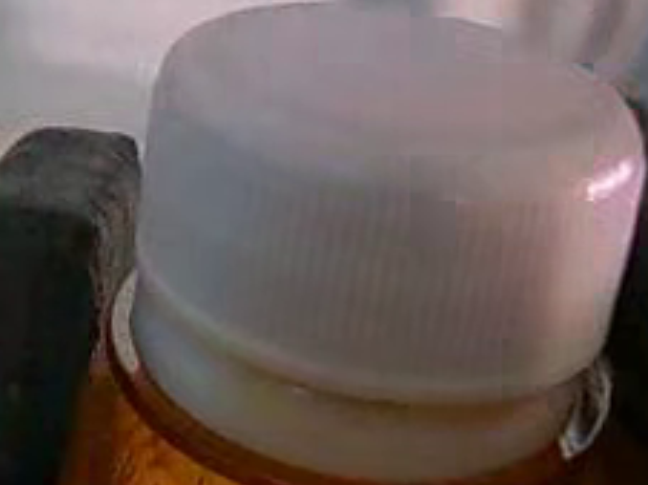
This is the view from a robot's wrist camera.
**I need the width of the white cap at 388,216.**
1.1 inches

